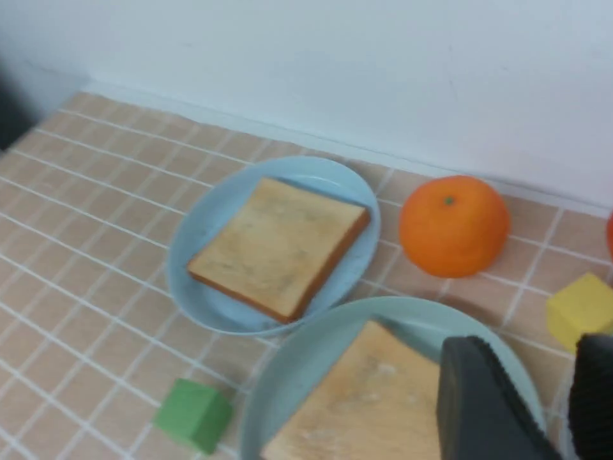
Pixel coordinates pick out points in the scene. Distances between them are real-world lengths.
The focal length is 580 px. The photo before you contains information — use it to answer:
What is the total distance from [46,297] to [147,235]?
110 millimetres

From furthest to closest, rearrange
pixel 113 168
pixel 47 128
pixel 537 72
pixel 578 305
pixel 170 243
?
pixel 47 128
pixel 113 168
pixel 170 243
pixel 537 72
pixel 578 305

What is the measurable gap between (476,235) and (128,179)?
0.389 metres

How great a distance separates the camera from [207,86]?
2.079ft

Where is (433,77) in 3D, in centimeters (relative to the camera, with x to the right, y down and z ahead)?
(9.5, -11.4, 43.9)

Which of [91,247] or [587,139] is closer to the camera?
[587,139]

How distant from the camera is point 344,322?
16.70 inches

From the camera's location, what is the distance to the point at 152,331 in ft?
1.591

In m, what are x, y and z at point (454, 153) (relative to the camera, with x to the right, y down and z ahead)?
(0.124, -0.064, 0.490)

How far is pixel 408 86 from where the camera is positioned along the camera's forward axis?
461 mm

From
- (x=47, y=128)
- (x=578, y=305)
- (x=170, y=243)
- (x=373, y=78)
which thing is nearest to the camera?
(x=578, y=305)

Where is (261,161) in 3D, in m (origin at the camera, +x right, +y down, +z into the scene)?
(-0.045, -0.068, 0.583)

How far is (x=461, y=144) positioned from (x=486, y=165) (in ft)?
0.085

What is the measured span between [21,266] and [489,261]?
0.454 metres

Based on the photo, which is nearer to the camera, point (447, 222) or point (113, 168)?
point (447, 222)

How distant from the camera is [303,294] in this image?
1.455 ft

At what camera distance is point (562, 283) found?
1.336 feet

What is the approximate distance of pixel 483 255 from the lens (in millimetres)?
406

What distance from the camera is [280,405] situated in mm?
405

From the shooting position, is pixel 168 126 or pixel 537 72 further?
pixel 168 126

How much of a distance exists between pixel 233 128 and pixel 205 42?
0.097m

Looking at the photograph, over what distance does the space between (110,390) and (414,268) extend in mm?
260

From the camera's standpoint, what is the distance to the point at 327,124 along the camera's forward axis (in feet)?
1.839
